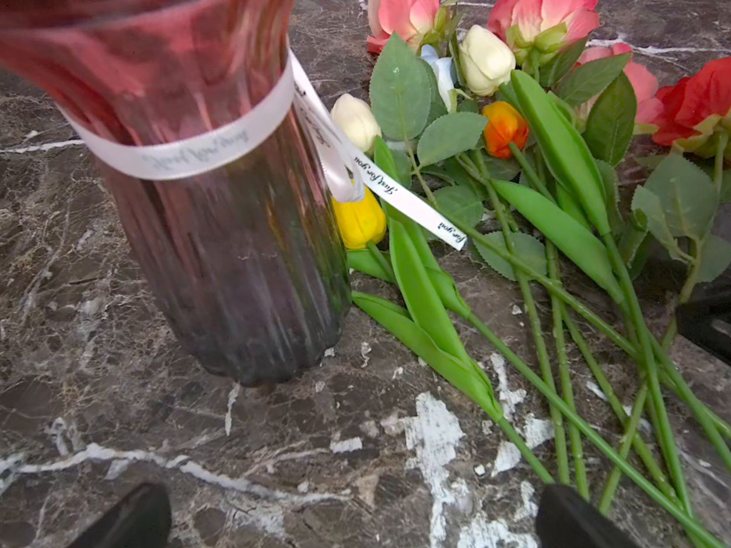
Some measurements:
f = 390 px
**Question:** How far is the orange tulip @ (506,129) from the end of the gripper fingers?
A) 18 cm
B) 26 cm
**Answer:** B) 26 cm

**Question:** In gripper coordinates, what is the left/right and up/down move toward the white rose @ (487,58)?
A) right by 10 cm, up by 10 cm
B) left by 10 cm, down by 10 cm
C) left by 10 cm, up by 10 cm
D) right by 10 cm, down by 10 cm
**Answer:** A) right by 10 cm, up by 10 cm

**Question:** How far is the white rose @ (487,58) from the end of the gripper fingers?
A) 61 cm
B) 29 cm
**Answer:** B) 29 cm

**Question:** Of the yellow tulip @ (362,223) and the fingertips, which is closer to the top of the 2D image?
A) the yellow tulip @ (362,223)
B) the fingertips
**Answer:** A) the yellow tulip @ (362,223)

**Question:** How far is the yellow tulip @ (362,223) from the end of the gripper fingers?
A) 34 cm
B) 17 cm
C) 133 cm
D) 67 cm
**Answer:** B) 17 cm

